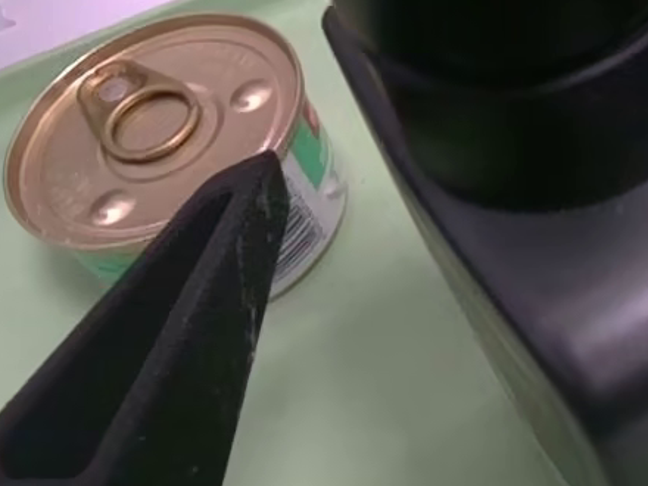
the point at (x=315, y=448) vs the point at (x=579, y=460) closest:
the point at (x=579, y=460)
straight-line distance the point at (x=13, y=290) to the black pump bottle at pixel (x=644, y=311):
0.206 meters
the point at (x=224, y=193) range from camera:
0.118 meters
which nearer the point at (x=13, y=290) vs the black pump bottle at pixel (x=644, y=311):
the black pump bottle at pixel (x=644, y=311)
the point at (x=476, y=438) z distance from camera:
0.187 meters
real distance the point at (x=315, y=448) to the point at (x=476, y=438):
0.033 meters
